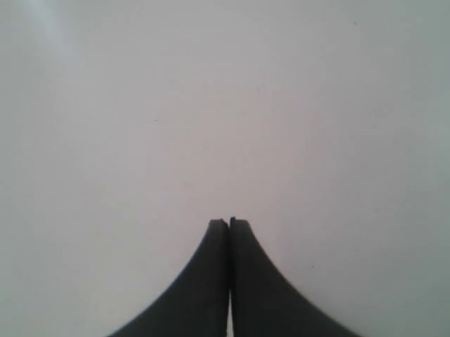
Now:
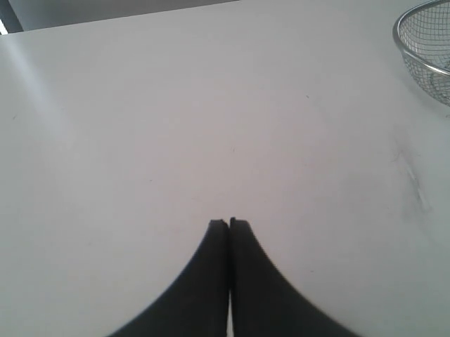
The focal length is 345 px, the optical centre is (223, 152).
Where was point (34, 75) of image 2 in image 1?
out of view
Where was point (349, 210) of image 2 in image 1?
[399, 175]
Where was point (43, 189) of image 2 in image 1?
[32, 119]
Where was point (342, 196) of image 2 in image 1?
[391, 157]
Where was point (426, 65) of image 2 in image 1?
out of view
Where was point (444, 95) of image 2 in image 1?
out of view
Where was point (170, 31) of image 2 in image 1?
out of view
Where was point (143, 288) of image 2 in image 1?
[149, 251]
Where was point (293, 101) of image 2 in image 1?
[336, 28]
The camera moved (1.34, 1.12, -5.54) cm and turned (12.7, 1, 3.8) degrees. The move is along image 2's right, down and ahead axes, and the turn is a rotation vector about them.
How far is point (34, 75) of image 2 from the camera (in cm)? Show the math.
In image 1: out of view, so can't triangulate
Depth ≈ 53.1 cm
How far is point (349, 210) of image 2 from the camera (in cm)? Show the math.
In image 1: (399, 175)
Lens distortion: small
With the camera's turn undone = (399, 175) rotated by (-12.7, -1, -3.8) degrees = (401, 242)
Shift in x = 401 − 349 = 52 px
Pixels from centre = 401 − 223 = 178 px
Depth = (focal length × move right − pixels from centre × move ahead) / shift = (345 × 1.34 − 178 × (-5.54)) / 52 = (462.3 − (-986.12)) / 52 = 1448.42 / 52 = 27.9 cm
